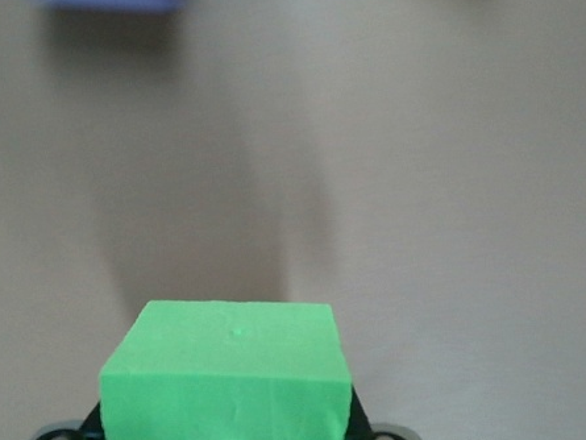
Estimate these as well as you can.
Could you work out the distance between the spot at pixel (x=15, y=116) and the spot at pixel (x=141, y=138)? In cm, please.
5.7 centimetres

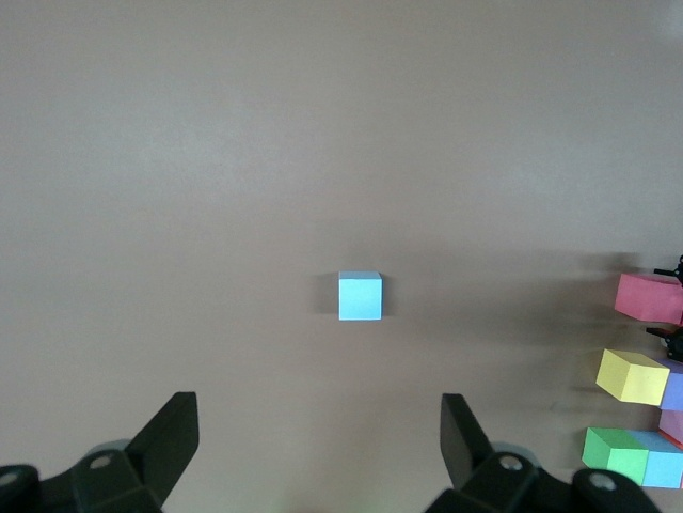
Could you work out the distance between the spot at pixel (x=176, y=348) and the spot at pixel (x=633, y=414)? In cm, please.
75.8 centimetres

